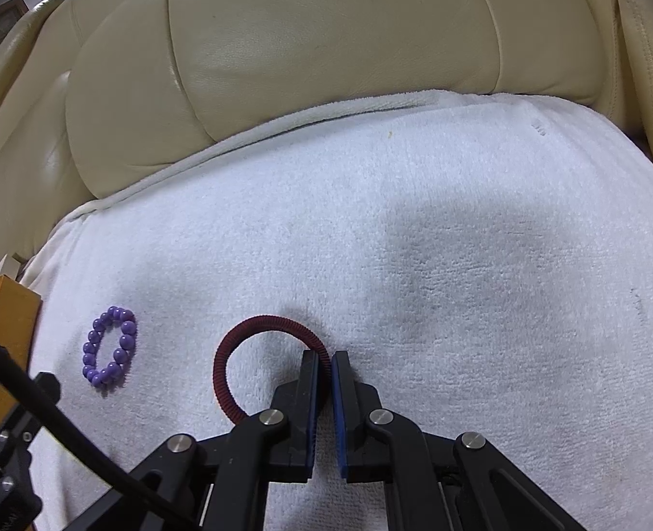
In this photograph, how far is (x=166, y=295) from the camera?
15.8 cm

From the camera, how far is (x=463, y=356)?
0.343 ft

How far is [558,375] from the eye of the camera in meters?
0.086

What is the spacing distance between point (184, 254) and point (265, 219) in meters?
0.058

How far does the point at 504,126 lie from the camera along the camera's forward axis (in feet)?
0.552

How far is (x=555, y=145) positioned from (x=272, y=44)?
224mm

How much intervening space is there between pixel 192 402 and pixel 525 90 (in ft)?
1.143

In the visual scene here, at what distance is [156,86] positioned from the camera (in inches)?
8.03

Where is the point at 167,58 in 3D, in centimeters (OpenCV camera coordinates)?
(-14.0, -18.9, 18.9)

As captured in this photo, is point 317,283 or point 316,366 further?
point 317,283

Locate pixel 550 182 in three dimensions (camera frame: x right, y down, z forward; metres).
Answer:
(0.132, -0.051, 0.133)

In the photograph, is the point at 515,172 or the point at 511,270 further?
the point at 515,172

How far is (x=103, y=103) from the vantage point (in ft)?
0.731

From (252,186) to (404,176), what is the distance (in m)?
0.099

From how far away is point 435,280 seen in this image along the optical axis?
0.124 m

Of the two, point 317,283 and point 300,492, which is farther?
point 317,283

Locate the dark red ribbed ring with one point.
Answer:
(236, 339)

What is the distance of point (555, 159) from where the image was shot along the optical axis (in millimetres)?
141
